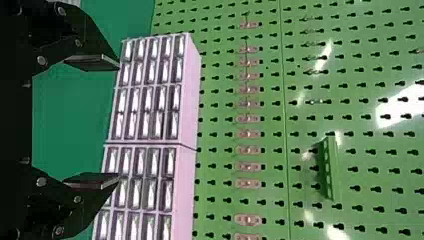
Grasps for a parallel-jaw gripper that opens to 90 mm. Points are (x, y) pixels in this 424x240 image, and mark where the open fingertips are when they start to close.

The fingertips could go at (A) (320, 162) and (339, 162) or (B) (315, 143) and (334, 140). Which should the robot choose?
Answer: A

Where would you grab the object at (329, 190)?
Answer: [[317, 176], [343, 156]]

